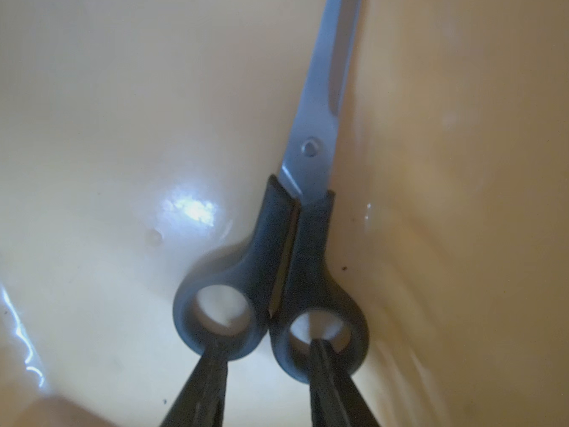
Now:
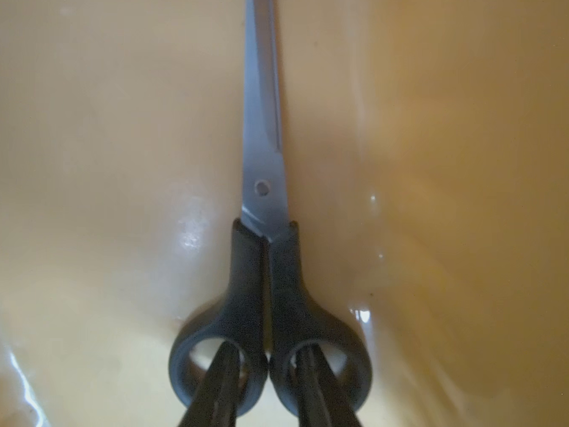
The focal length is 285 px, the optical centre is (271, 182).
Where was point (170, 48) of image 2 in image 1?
out of view
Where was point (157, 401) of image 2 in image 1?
[155, 331]
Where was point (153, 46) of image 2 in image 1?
out of view
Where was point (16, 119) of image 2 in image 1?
[29, 27]
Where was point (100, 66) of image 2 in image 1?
out of view
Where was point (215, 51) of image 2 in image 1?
out of view
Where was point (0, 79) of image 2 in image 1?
out of view
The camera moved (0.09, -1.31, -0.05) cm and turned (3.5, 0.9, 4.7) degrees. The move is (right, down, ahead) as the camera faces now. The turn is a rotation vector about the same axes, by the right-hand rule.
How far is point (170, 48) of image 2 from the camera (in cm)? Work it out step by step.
In image 1: out of view, so can't triangulate
Depth ≈ 7.5 cm
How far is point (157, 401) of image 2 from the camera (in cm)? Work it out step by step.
In image 1: (155, 331)
Lens distortion: small, but non-square pixels can throw off triangulation
Depth ≈ 11.2 cm
